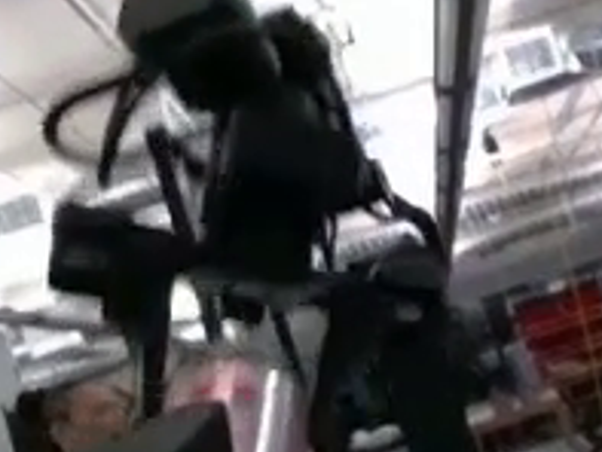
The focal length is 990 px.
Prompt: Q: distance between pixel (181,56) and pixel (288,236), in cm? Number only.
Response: 9.6

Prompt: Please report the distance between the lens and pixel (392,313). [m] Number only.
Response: 0.491

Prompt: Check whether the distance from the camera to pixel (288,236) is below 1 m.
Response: yes

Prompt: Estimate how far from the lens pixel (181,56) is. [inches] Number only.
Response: 18.9

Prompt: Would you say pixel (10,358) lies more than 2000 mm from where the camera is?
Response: yes

